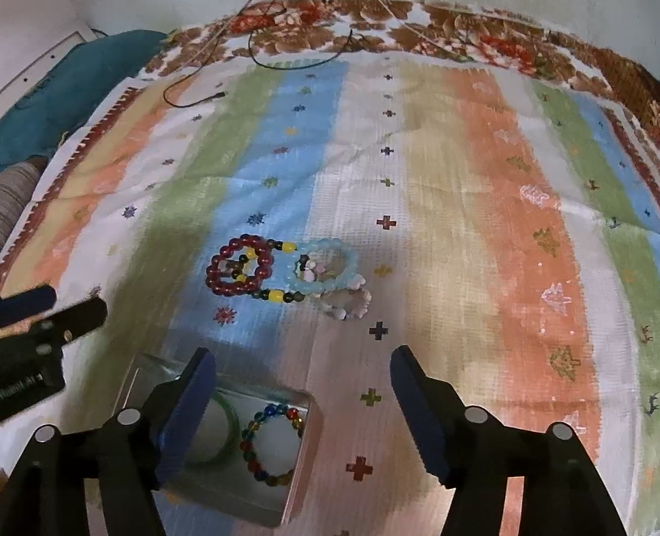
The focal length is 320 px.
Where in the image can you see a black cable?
(220, 95)

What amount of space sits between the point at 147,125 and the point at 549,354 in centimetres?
71.8

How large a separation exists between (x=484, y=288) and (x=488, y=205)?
10.8 cm

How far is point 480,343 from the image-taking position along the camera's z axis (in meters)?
0.25

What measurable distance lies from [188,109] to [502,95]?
0.59m

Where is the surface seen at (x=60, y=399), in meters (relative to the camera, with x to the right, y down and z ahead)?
(-0.291, 0.142, 0.229)

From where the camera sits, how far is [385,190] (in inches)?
13.57

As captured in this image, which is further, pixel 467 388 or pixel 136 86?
pixel 136 86

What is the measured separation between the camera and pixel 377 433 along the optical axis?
0.22 m

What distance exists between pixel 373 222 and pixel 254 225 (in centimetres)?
12.9

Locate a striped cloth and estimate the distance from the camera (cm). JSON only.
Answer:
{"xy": [479, 208], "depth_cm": 32.4}

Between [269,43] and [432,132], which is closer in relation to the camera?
[432,132]

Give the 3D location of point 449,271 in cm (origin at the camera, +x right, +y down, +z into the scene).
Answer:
(11.4, 0.2, 28.8)

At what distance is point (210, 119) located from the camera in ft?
1.55

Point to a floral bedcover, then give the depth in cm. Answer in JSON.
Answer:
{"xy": [412, 27], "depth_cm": 59.8}

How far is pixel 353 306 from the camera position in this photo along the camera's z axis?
10.94 inches

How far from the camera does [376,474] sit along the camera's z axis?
0.650ft

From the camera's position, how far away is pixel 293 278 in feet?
0.98

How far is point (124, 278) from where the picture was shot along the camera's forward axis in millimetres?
312

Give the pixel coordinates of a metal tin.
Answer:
(298, 481)
